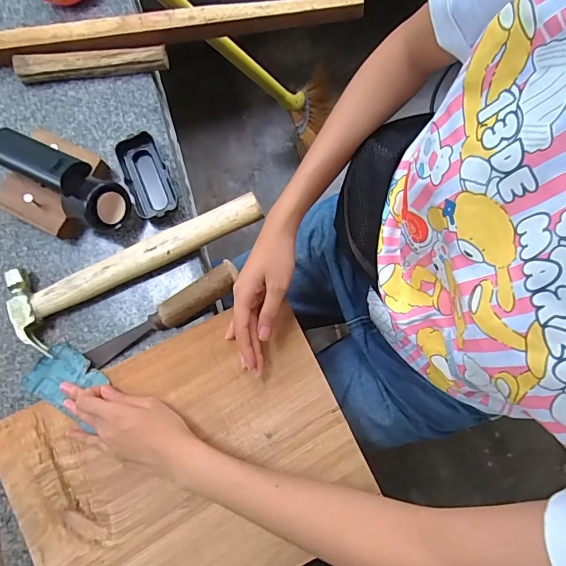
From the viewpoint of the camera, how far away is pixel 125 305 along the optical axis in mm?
516

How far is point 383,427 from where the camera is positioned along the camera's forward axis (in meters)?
0.534

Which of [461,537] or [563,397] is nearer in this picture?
[563,397]

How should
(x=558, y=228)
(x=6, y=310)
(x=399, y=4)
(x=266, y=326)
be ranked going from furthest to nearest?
(x=399, y=4) > (x=6, y=310) > (x=266, y=326) > (x=558, y=228)

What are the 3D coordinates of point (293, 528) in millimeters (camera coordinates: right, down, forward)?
(9, 212, 369)

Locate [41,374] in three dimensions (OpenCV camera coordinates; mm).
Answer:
(-281, 106, 490)

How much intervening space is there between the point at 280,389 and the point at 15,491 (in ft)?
1.039

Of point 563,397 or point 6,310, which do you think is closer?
point 563,397

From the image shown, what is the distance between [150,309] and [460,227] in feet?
1.211

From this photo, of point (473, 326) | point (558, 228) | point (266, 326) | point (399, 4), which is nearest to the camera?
point (558, 228)

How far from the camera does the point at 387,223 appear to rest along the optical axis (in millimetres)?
439

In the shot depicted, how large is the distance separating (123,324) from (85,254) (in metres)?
0.102

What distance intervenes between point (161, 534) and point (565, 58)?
533 mm

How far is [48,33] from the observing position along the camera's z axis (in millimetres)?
538

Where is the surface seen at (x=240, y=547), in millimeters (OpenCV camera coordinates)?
(-45, 285, 458)

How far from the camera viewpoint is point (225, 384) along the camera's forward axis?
485 millimetres

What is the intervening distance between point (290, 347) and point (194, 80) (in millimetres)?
911

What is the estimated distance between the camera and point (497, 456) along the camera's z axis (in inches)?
41.66

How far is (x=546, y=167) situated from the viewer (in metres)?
0.231

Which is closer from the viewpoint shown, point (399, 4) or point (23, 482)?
point (23, 482)

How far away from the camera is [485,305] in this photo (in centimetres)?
27.7

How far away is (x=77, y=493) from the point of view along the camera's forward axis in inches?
18.47

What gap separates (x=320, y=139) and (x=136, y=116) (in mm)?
267
